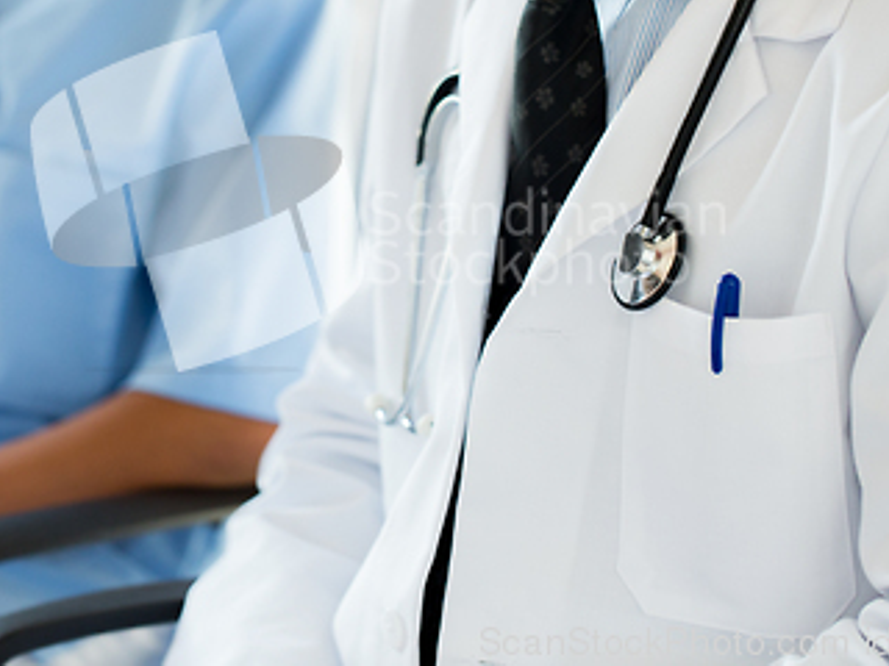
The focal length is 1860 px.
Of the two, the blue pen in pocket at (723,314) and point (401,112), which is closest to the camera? the blue pen in pocket at (723,314)
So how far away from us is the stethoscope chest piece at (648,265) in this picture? 87.7 cm
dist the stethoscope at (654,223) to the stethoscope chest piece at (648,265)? 2.1 cm
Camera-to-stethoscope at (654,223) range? 88.3 cm
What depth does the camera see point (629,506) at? 89.1 cm
